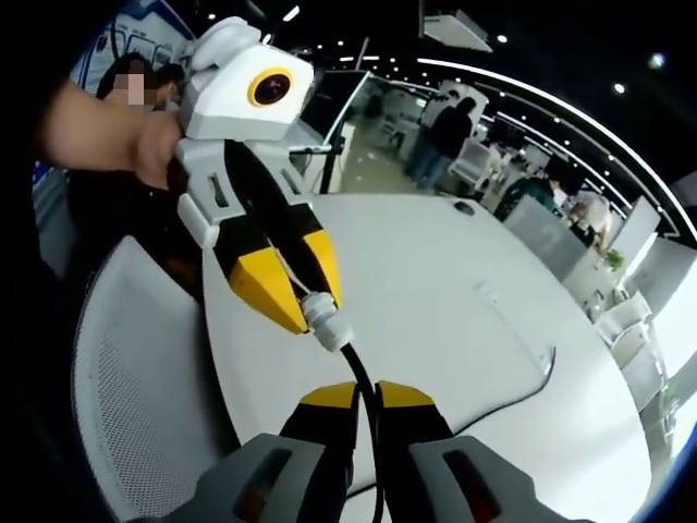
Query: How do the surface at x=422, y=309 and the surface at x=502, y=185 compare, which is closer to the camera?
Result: That's the surface at x=422, y=309.
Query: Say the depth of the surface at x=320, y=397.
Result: The depth is 8 centimetres.
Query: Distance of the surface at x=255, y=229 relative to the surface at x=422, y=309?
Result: 38 centimetres
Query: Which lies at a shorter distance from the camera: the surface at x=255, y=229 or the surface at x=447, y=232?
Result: That would be the surface at x=255, y=229.
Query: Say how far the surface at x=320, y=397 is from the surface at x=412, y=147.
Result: ~417 centimetres
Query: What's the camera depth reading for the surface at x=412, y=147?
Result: Around 352 centimetres.
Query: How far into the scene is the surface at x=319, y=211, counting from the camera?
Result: The surface at x=319, y=211 sits about 58 centimetres away.
